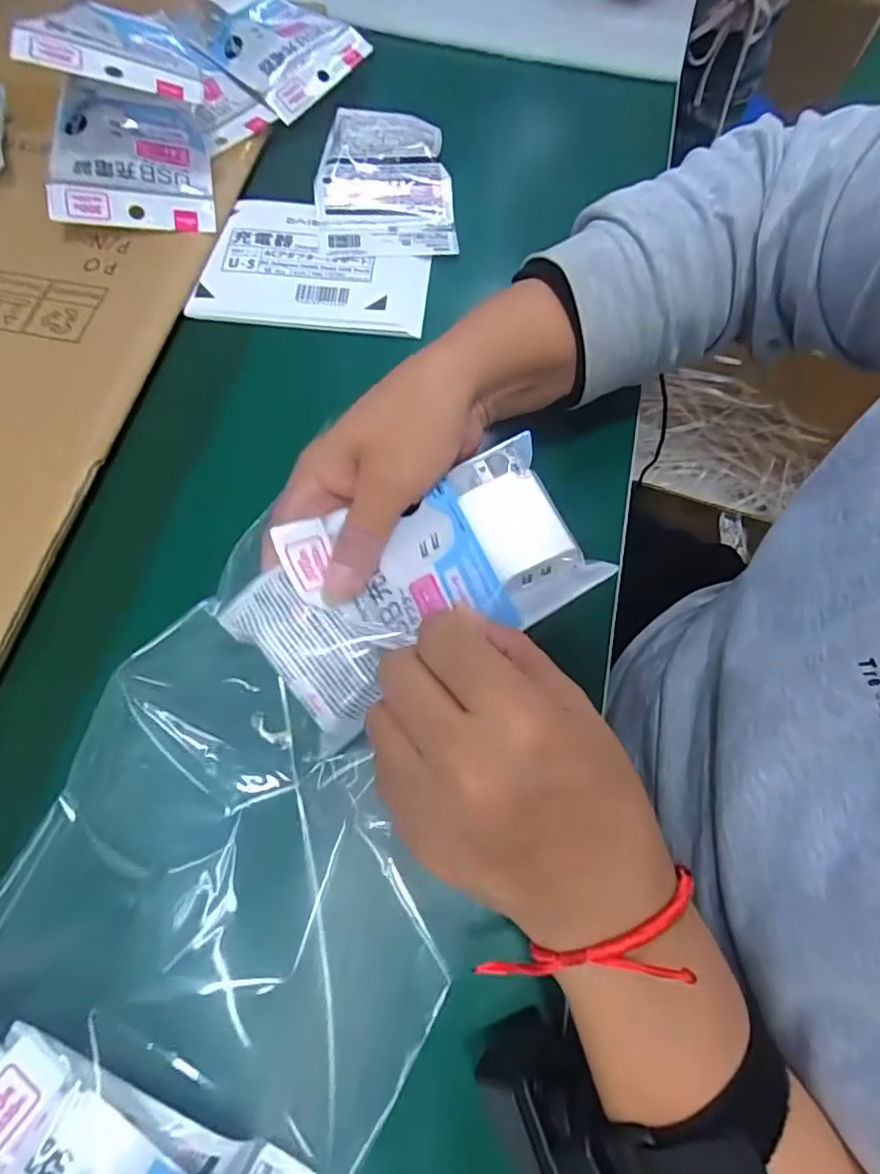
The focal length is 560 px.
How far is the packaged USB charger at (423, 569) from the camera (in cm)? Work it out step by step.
Edges: (220, 625), (529, 432)
True size ~ 16.5 cm
Size in pixels = sqrt((529 - 220)**2 + (625 - 432)**2) = 364 px
Depth = focal length * true size / size in pixels = 560 * 16.5 / 364 = 25.4 cm
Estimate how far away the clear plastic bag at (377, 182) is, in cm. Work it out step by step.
Edges: (385, 111), (385, 255)
True size ~ 10.4 cm
Size in pixels = 255 - 111 = 144 px
Depth = focal length * true size / size in pixels = 560 * 10.4 / 144 = 40.4 cm
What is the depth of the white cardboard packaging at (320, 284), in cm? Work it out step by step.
Edges: (203, 268), (428, 288)
True size ~ 15.7 cm
Size in pixels = sqrt((428 - 203)**2 + (288 - 268)**2) = 226 px
Depth = focal length * true size / size in pixels = 560 * 15.7 / 226 = 38.9 cm
